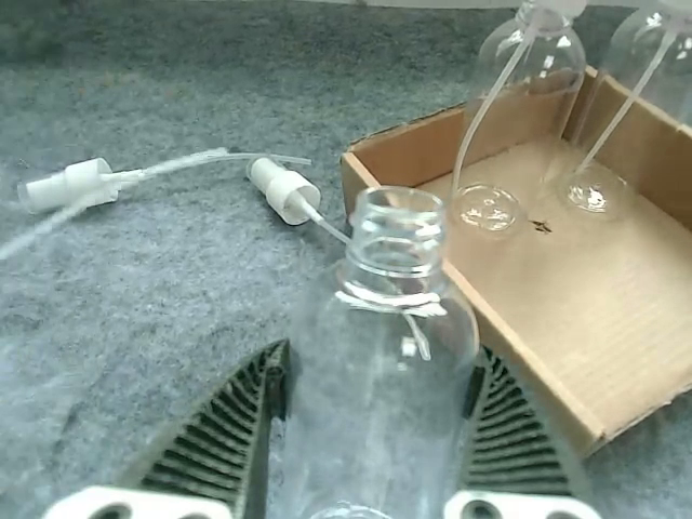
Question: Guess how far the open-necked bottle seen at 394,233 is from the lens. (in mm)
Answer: 101

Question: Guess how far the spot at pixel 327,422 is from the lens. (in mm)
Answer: 110

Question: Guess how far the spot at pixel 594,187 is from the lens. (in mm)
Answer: 254

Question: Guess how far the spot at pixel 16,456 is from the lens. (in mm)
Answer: 178

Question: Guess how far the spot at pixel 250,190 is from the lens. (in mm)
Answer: 267

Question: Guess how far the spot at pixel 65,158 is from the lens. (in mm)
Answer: 283

